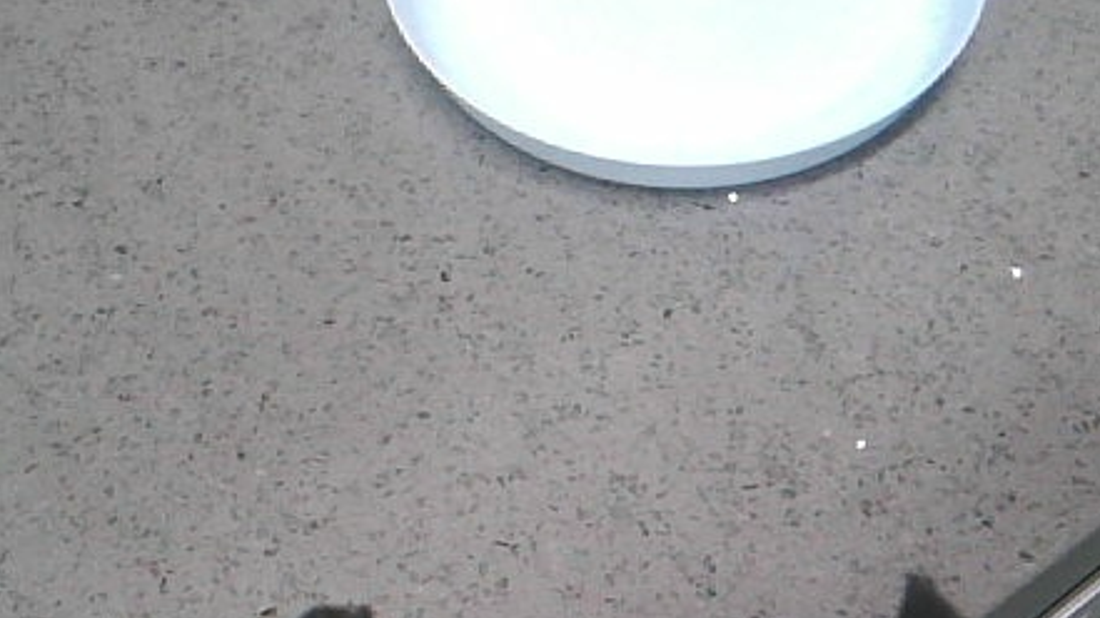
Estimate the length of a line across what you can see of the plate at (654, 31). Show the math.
True size ~ 16.6 cm
Edges: (402, 31), (971, 31)
Size in pixels = 971 - 402 = 569 px
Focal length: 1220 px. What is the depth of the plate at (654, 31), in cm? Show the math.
Depth = focal length * true size / size in pixels = 1220 * 16.6 / 569 = 35.6 cm
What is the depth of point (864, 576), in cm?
28.8
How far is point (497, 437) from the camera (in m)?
0.307
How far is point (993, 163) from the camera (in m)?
0.354
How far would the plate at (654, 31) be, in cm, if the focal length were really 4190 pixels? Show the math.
Depth = focal length * true size / size in pixels = 4190 * 16.6 / 569 = 122.2 cm
